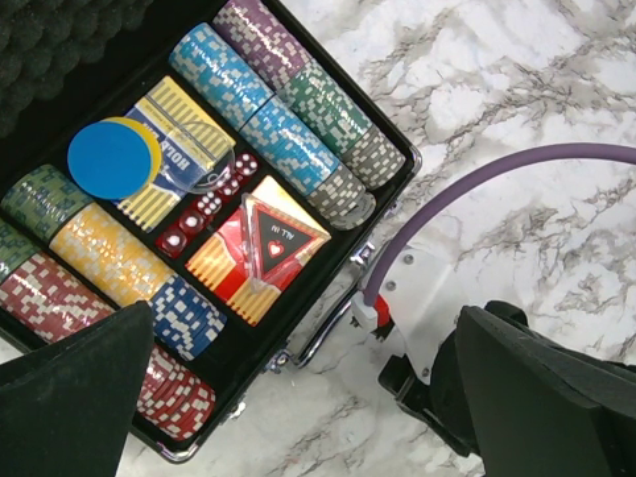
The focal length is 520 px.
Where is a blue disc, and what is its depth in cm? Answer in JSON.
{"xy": [108, 158], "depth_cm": 32.8}
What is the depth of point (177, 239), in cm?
35.3
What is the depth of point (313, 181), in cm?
37.8
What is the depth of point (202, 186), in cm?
36.0
